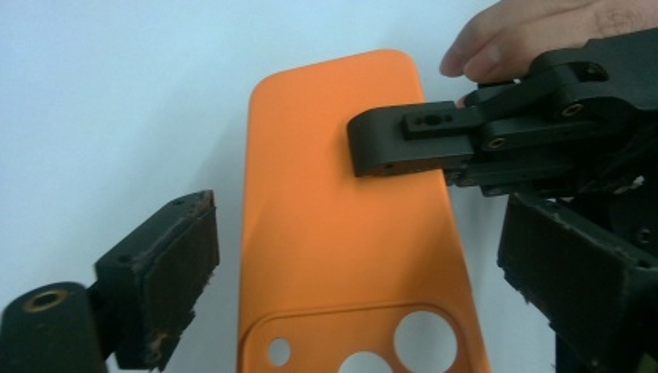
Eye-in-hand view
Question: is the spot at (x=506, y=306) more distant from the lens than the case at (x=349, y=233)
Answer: yes

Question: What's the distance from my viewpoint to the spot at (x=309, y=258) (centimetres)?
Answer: It's roughly 11.6 centimetres from the lens.

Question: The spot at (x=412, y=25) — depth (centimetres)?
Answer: Estimated at 32.3 centimetres.

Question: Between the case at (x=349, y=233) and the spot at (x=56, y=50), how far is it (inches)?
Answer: They're about 10.7 inches apart.

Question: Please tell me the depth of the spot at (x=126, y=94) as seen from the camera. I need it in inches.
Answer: Estimated at 9.4 inches.

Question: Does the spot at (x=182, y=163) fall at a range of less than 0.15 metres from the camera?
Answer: no

